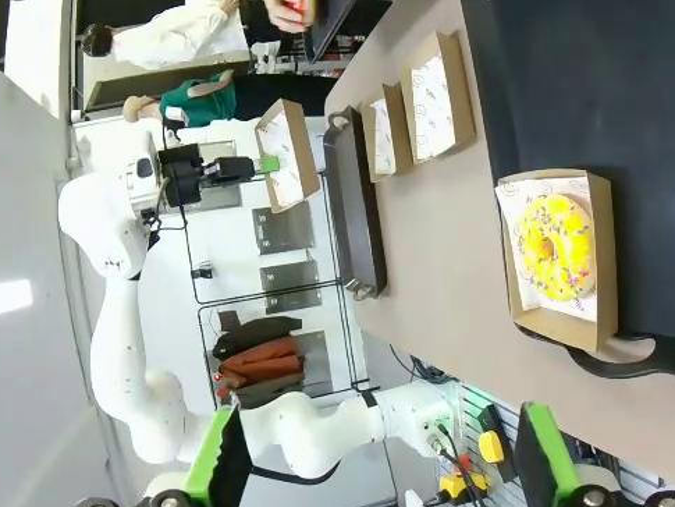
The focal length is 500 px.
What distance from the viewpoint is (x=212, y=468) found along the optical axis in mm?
105

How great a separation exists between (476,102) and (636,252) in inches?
11.17

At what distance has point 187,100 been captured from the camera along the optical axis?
2.768m

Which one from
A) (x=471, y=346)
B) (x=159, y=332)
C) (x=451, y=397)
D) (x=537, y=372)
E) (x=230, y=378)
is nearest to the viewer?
(x=537, y=372)

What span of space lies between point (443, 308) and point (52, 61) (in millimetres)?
4433

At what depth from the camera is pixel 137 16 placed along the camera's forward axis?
422.9cm

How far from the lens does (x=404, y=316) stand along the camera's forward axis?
0.913m

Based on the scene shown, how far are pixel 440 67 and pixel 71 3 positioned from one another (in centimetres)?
489.9

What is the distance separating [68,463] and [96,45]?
8.808 ft

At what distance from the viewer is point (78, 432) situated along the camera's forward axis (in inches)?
129.16

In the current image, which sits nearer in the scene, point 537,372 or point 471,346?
point 537,372

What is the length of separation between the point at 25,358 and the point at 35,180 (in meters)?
1.362

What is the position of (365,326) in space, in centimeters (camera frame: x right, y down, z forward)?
(6.5, 17.2, 118.3)

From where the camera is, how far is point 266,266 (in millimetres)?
4387

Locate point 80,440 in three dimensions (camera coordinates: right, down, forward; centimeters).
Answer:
(-193.8, 135.8, 325.6)

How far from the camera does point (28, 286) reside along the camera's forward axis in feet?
9.898

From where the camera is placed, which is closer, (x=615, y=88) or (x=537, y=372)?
(x=615, y=88)

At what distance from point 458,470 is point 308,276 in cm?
351.9

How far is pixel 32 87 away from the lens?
372.2 centimetres

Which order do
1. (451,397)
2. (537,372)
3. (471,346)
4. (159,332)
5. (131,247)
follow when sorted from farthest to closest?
(159,332) > (451,397) > (131,247) > (471,346) > (537,372)

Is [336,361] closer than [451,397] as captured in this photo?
No

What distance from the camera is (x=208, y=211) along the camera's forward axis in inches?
170.06

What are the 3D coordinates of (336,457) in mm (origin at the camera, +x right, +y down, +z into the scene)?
(-7, 438, 1030)
